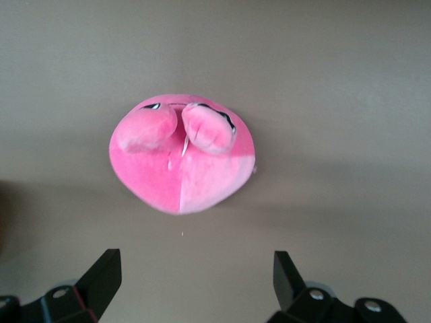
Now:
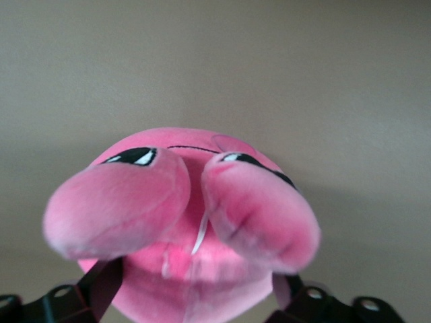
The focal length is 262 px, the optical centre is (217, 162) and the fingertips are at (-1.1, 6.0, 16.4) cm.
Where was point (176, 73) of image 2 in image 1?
[168, 57]
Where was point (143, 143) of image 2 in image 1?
[152, 105]
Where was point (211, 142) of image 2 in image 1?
[189, 100]
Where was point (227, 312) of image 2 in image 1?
[205, 190]
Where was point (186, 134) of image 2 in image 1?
[176, 97]
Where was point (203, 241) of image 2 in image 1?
[186, 149]
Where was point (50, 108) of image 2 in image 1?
[84, 88]
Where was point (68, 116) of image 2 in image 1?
[97, 92]
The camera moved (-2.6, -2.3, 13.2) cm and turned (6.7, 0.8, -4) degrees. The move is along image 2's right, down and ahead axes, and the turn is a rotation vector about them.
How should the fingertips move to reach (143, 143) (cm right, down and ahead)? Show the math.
Match in image 1: (152, 105)
Lens distortion: small
Corrected for the turn = (152, 105) rotated by (-6.7, -0.8, 4) degrees = (152, 132)
Parallax in y = 132 − 143 = -11 px
Pixels from centre = 132 − 162 = -30 px
Depth = (focal length × move down − pixels from centre × move ahead) / parallax = (262 × (-2.3) − (-30) × 13.2) / (-11) = (-602.6 − (-396)) / (-11) = -206.6 / (-11) = 18.8 cm
Right of the camera = (x − centre x) × depth / focal length = (143 − 217) × 18.8 / 262 = -5.3 cm
Down from the camera = (y − centre y) × depth / focal length = (143 − 162) × 18.8 / 262 = -1.4 cm
Offset = (right, down, depth) − fingertips = (-5.3, -1.4, 18.8) − (-1.1, 6.0, 16.4) = (-4.2, -7.4, 2.4) cm
Between the fingers? no
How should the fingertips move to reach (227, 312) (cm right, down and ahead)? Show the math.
Match in image 1: (205, 190)
Lens distortion: small
Corrected for the turn = (205, 190) rotated by (-6.7, -0.8, 4) degrees = (198, 220)
Parallax in y = 220 − 312 = -92 px
Pixels from centre = 220 − 162 = 58 px
Depth = (focal length × move down − pixels from centre × move ahead) / parallax = (262 × (-2.3) − 58 × 13.2) / (-92) = (-602.6 − 765.6) / (-92) = -1368.2 / (-92) = 14.9 cm
Right of the camera = (x − centre x) × depth / focal length = (227 − 217) × 14.9 / 262 = 0.6 cm
Down from the camera = (y − centre y) × depth / focal length = (312 − 162) × 14.9 / 262 = 8.5 cm
Offset = (right, down, depth) − fingertips = (0.6, 8.5, 14.9) − (-1.1, 6.0, 16.4) = (1.7, 2.5, -1.5) cm
Between the fingers? no
